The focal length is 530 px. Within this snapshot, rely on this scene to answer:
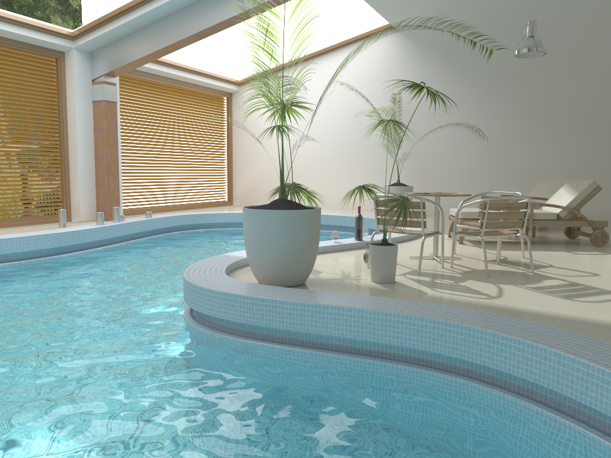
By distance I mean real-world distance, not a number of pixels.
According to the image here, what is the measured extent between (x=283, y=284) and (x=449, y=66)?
9078 millimetres

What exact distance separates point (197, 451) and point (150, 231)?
7.84m

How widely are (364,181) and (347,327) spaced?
31.5 ft

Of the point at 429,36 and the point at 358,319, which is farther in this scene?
the point at 429,36

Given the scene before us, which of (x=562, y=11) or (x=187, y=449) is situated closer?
(x=187, y=449)

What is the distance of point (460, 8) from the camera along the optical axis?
1146cm

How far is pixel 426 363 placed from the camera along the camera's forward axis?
332 cm

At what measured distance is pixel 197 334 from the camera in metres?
3.90

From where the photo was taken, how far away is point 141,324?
13.6ft

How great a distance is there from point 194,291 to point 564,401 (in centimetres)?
260

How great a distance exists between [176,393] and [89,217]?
770cm

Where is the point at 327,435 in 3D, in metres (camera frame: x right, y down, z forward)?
(0.10, 0.95, 2.43)

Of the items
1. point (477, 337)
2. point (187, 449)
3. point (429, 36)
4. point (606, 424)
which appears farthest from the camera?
point (429, 36)

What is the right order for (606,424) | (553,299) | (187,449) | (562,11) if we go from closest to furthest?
1. (187,449)
2. (606,424)
3. (553,299)
4. (562,11)

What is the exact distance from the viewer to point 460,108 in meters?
11.7

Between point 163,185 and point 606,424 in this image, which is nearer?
point 606,424

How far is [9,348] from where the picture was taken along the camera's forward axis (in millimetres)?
3573

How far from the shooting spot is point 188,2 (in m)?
8.49

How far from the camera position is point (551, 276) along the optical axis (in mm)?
4878

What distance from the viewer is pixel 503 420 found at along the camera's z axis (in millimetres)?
2592

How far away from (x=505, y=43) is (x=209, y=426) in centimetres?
1098

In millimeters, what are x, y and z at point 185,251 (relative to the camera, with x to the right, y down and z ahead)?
(-1776, 341, 7856)

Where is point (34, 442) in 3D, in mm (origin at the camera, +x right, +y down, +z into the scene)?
(-1201, 947, 2349)
